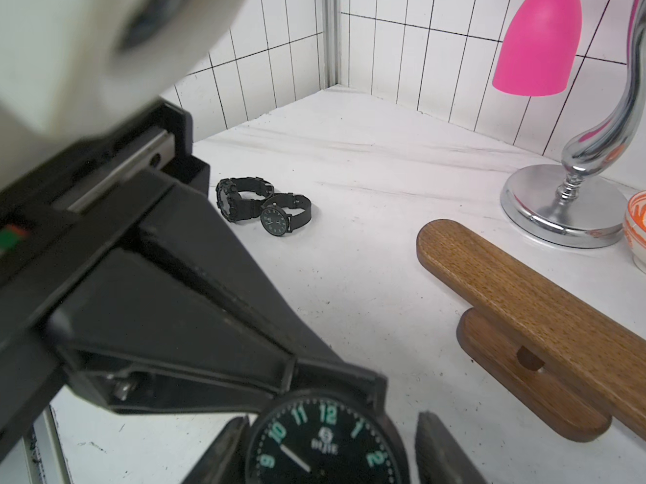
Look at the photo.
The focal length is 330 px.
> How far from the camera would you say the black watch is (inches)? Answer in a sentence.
It's 2.8 inches away.
